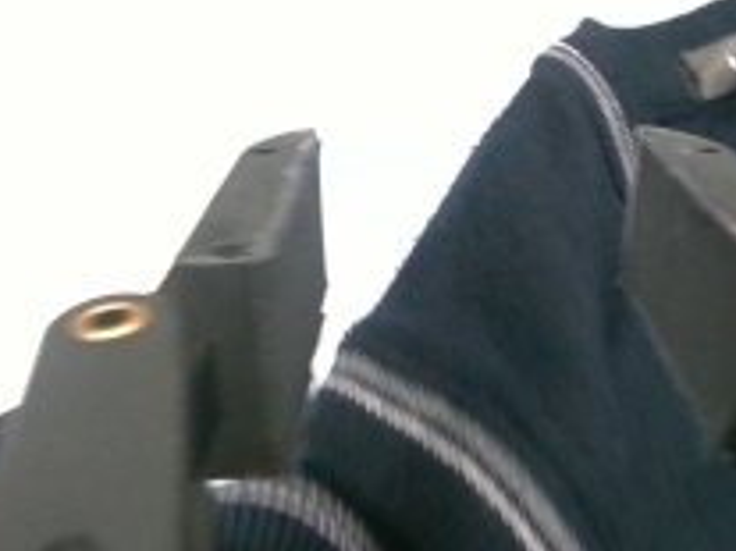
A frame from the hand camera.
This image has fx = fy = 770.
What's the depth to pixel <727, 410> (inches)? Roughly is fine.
Depth: 3 inches.
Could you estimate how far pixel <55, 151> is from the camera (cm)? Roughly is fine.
22 centimeters or so.
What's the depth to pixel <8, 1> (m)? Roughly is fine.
I'd say 0.25 meters.
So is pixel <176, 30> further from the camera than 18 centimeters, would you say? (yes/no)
Yes
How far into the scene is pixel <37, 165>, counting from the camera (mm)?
Approximately 215 millimeters.
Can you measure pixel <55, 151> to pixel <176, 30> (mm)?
approx 61 millimeters
